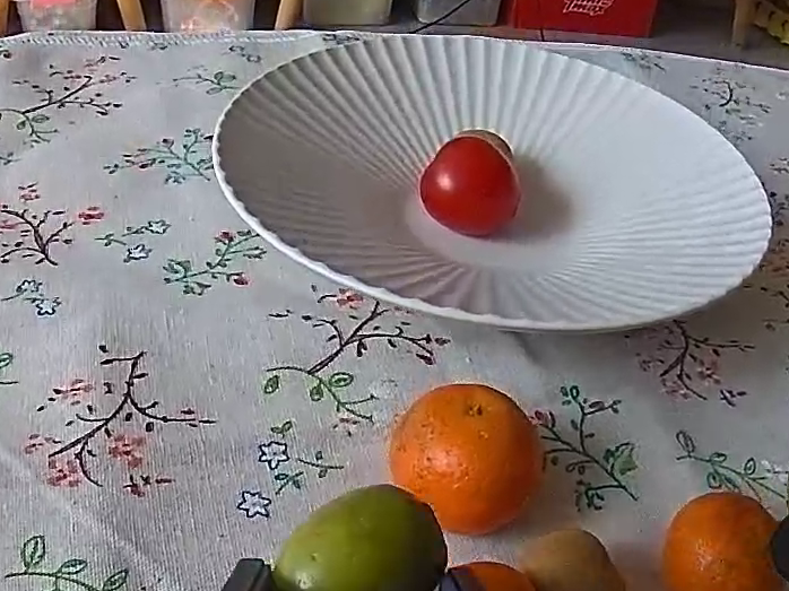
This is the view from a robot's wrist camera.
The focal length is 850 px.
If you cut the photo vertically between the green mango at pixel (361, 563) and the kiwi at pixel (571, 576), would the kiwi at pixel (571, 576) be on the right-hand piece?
Yes

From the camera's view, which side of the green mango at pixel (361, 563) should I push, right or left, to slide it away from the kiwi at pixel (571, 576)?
Right

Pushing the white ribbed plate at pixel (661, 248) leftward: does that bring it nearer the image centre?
Yes

